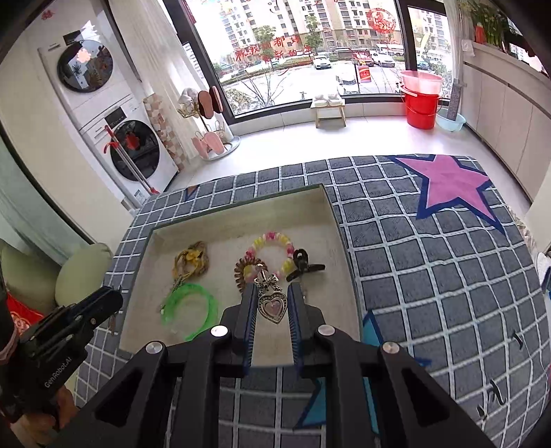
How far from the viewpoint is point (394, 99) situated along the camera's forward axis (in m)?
1.424

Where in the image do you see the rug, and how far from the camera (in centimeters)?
(434, 277), 18.3 centimeters

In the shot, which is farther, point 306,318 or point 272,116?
point 272,116

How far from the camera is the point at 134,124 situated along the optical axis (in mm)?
1256

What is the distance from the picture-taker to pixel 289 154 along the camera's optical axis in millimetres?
1472

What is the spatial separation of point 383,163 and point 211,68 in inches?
73.40

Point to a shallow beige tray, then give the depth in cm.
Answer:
(227,228), 30.8 cm

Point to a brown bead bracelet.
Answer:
(241,272)

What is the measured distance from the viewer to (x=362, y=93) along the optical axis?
1.528 m

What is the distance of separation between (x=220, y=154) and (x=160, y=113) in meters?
0.656

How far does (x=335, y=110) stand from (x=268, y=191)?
1561 millimetres

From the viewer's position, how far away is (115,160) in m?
1.122

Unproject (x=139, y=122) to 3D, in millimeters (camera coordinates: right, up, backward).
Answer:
(-1057, 821, -1307)

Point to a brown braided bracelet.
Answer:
[193,261]

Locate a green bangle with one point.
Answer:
(191, 310)

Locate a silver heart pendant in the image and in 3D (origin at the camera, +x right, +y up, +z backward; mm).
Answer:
(271, 307), at (-2, -51, -125)

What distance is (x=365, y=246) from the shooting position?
0.780 ft

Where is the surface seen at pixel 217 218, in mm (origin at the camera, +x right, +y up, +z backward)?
(-85, 8, -307)

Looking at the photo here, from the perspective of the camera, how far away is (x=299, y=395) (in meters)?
0.150

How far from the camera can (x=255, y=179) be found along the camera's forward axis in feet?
1.246

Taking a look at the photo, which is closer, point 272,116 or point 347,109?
point 347,109

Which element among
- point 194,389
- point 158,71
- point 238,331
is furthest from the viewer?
point 158,71

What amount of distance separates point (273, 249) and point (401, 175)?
0.234 m
